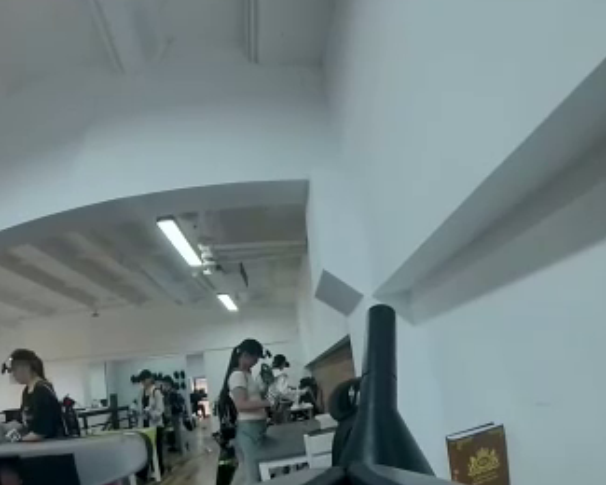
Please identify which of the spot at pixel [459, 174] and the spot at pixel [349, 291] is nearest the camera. The spot at pixel [459, 174].
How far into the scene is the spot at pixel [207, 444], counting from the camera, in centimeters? About 438.5 centimetres.
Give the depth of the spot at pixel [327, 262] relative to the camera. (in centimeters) About 115.3 centimetres.
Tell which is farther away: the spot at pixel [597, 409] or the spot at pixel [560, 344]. The spot at pixel [560, 344].
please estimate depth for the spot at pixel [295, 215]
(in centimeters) About 355.8 centimetres.
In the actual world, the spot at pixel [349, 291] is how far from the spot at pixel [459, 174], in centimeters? About 73.1 centimetres.
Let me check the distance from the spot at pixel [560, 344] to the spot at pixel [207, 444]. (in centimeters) About 584.0 centimetres.
